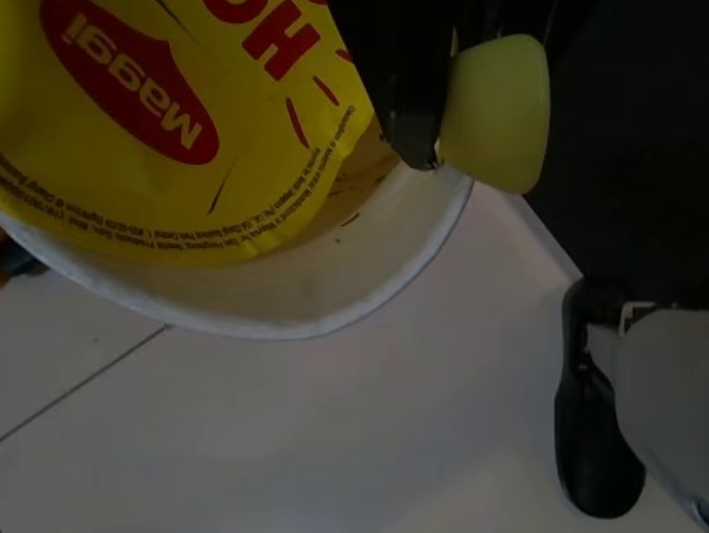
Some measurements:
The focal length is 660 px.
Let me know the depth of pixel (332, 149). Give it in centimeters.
14 cm.

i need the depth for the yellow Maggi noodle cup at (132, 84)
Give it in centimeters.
12 cm.

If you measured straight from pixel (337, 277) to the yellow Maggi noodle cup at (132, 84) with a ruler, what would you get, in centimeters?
5 cm.

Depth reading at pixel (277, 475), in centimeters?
59 cm.

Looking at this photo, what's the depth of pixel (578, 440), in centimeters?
54 cm.

